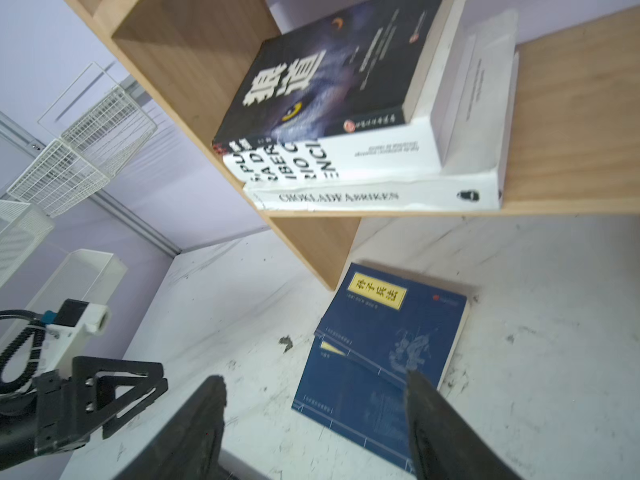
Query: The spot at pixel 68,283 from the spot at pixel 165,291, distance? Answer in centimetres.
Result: It comes to 22.0 cm.
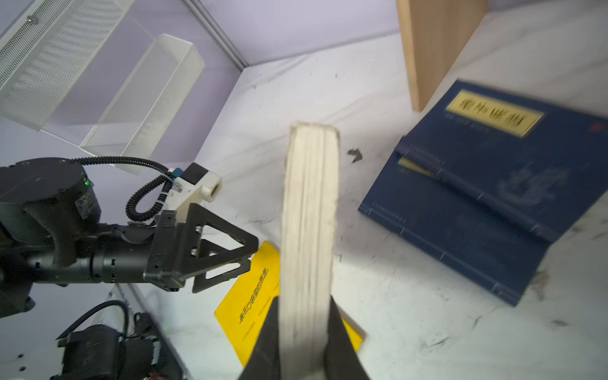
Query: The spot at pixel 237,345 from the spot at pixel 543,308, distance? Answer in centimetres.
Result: It comes to 36.7 cm.
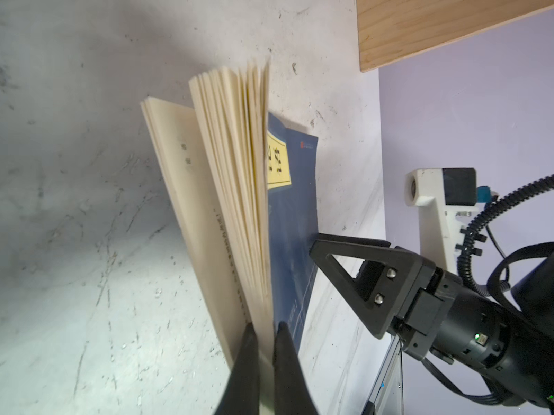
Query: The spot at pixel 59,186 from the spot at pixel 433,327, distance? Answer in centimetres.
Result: It comes to 23.6 cm.
